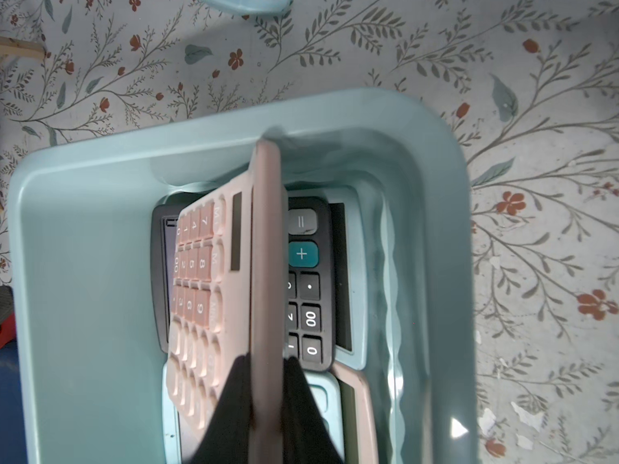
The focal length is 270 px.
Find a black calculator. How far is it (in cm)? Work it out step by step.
Pixel: (310, 247)
Endpoints: (309, 369), (311, 196)
Apparent size = √((311 - 309)² + (369 - 196)²) = 173 px
Actual size ≈ 11.5 cm
Depth = focal length × actual size / apparent size = 270 × 11.5 / 173 = 17.9 cm
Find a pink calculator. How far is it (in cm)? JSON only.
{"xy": [217, 228], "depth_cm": 12.1}
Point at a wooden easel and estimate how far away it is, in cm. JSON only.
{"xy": [19, 47], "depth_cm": 32.6}
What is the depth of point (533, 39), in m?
0.18
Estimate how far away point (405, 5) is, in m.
0.21
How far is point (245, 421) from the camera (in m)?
0.06
